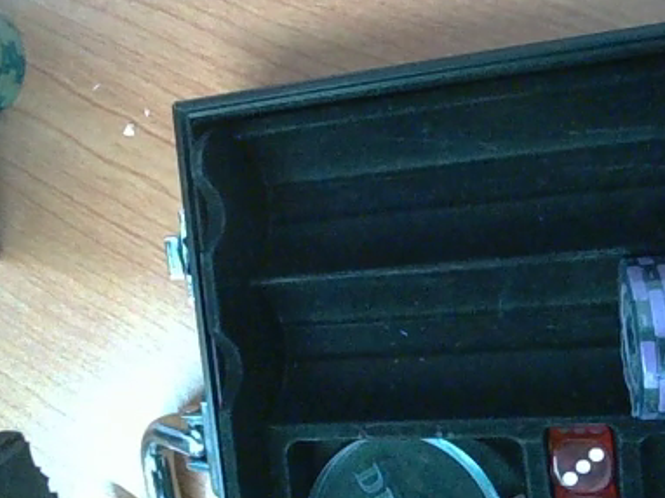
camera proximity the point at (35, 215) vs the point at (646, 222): the point at (646, 222)
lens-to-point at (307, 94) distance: 7.1 inches
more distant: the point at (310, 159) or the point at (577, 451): the point at (310, 159)
